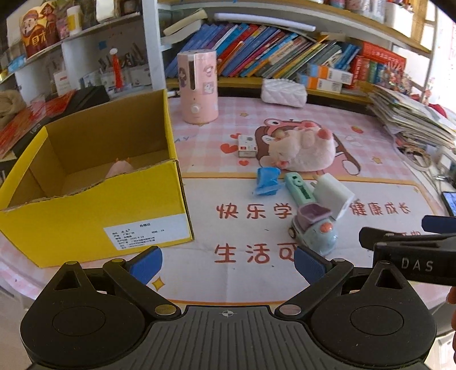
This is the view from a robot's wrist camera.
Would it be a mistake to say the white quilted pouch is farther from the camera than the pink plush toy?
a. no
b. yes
a

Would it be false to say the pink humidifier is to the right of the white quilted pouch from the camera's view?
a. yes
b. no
a

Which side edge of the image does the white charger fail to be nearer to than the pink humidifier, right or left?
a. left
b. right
a

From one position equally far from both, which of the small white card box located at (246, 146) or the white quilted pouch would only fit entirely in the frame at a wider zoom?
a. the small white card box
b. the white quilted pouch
b

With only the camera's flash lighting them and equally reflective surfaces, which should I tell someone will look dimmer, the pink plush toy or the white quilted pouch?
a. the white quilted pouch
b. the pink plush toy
a

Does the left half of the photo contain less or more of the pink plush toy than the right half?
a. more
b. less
b

